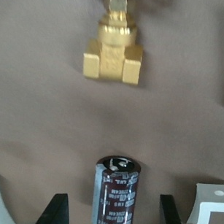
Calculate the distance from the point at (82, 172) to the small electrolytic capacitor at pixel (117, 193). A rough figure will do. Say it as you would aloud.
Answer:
Four centimetres
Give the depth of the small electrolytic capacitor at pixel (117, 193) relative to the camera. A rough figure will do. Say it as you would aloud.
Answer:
Eighteen centimetres
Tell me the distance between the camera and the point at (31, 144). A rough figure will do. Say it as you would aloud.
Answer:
Twenty-one centimetres
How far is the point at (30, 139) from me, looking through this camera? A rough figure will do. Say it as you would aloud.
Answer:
Twenty-one centimetres
